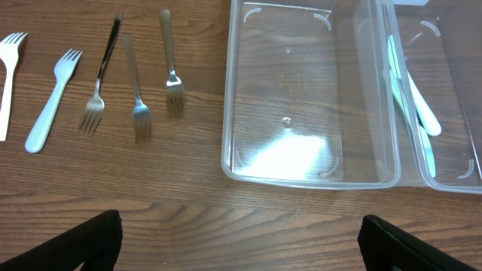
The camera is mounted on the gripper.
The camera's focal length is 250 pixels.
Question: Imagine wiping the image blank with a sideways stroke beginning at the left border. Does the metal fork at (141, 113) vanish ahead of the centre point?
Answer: yes

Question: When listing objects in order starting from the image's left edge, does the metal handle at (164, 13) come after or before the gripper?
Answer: before

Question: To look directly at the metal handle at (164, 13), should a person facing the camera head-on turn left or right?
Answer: right

